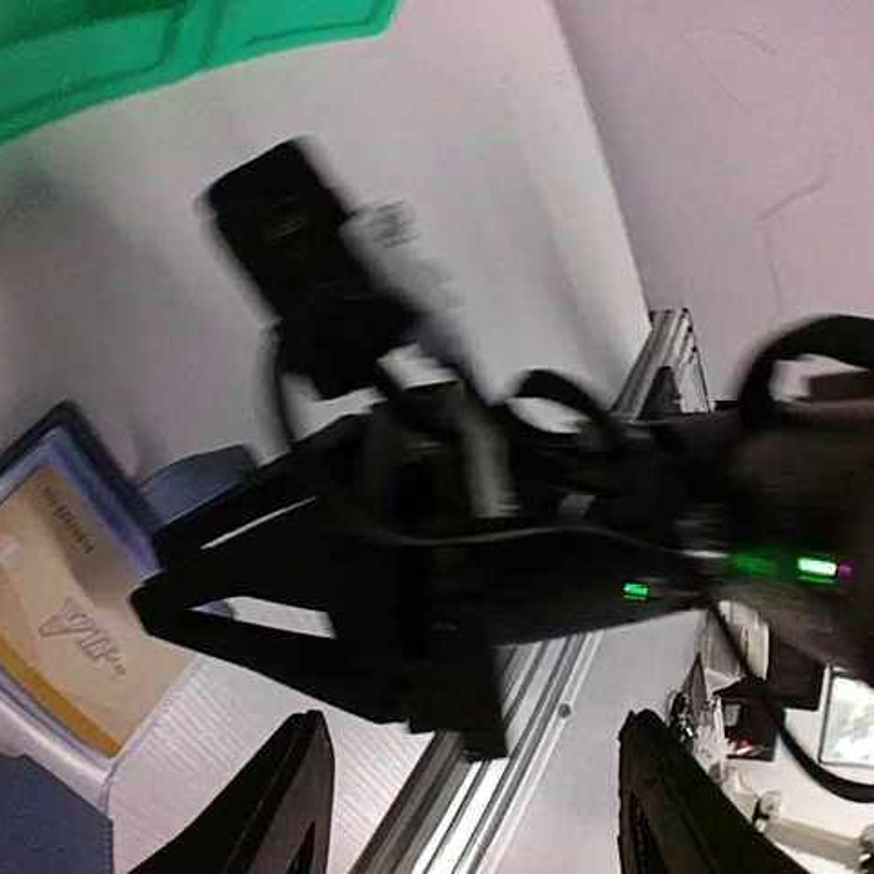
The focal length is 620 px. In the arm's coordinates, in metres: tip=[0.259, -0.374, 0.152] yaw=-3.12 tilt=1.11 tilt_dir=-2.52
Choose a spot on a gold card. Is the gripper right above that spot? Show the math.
Gold card: at (39, 583)
Where the gripper would land: (95, 612)
Gap right in the picture ~ -0.018 m
Gap up in the picture ~ 0.010 m
Picture right, in the arm's axes = (cos(yaw), sin(yaw)) = (cos(-3.12), sin(-3.12)) = (-1.000, -0.022)
Picture up, in the arm's axes = (-sin(yaw), cos(yaw)) = (0.022, -1.000)
Move = gap right * picture right + gap up * picture up = -0.018 * (-1.000, -0.022) + 0.010 * (0.022, -1.000) = (0.018, -0.010) m
Target = tip + move = (0.259, -0.374) + (0.018, -0.010) = (0.277, -0.384) m
Length of the move = sqrt(0.018**2 + (-0.010)**2) = 0.021 m
Lined up (within 0.02 m)? 0.021 >= 0.02, so no
